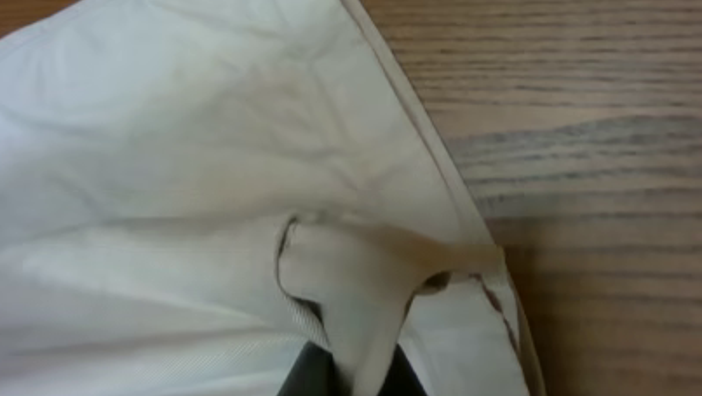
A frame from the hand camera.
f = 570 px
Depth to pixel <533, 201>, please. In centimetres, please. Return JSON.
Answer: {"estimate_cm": 22.0}
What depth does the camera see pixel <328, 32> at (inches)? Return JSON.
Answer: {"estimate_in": 9.9}
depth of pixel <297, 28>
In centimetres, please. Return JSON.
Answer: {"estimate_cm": 25.6}
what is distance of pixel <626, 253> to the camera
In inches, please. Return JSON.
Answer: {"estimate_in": 8.2}
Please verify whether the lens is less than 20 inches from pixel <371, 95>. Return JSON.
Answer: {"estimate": true}
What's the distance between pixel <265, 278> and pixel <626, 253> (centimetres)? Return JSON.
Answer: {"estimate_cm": 14.5}
